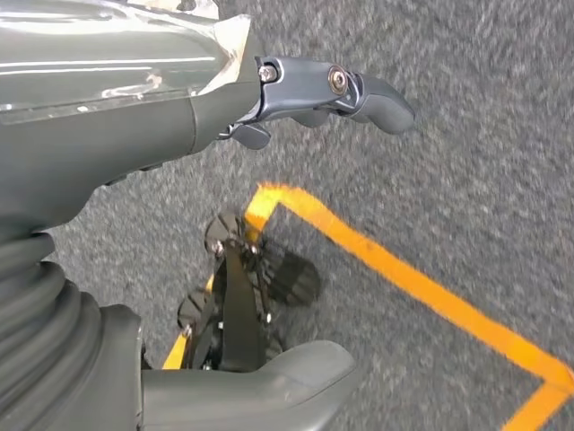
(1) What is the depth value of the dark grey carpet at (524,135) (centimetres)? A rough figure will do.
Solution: 40 cm
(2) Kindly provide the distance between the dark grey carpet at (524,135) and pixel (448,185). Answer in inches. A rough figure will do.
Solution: 4 in
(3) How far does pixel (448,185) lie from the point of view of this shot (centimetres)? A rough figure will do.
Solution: 43 cm
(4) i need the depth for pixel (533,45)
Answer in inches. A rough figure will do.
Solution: 15 in
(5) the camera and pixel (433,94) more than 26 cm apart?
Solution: Yes
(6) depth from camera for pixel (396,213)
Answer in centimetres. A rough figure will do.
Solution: 46 cm
